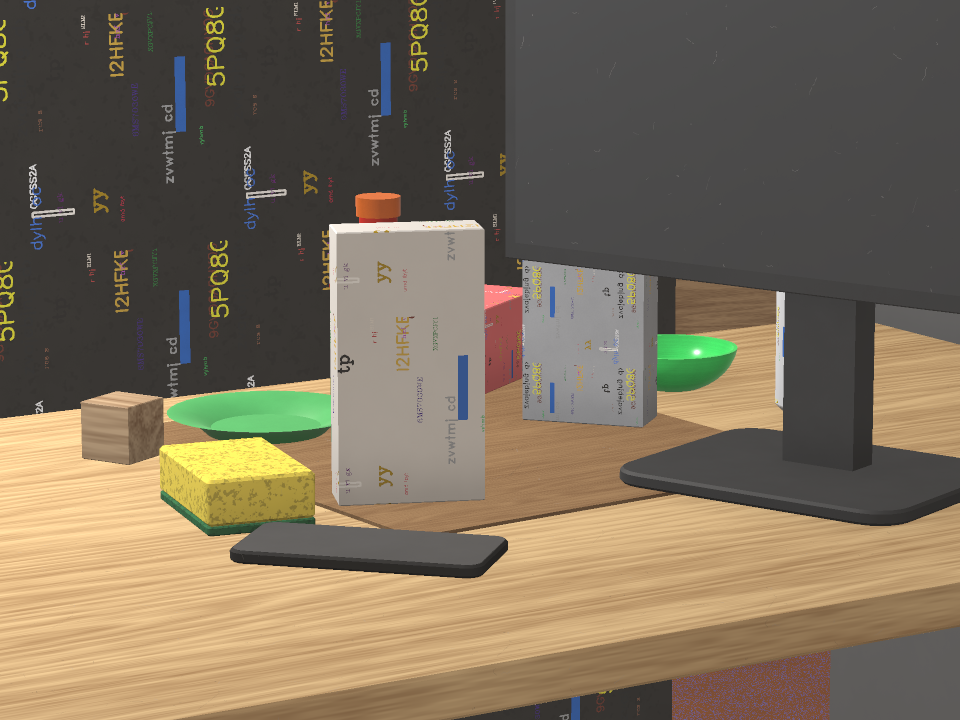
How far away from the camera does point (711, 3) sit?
7.595ft

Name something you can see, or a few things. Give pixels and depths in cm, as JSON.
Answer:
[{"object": "box", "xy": [407, 362], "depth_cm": 225.6}, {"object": "cube", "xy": [122, 427], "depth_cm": 239.2}]

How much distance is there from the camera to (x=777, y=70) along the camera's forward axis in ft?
7.520

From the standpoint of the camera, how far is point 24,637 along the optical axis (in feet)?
6.475

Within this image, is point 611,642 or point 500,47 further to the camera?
point 500,47

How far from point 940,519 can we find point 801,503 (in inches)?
3.54

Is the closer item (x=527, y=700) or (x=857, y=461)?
(x=527, y=700)

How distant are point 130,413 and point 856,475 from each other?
49.7cm

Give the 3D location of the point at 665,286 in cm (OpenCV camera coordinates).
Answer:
(16.9, -6.7, 317.9)

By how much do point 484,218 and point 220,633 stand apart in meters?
1.130

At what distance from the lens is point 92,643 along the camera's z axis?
1961mm

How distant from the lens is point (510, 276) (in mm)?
3089

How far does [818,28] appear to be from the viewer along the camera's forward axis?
226.8cm

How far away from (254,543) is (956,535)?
1.449ft

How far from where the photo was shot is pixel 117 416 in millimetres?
2392

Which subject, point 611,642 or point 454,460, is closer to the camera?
point 611,642

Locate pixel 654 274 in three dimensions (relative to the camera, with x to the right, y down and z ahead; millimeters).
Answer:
(119, -58, 2378)

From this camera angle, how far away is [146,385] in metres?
2.918
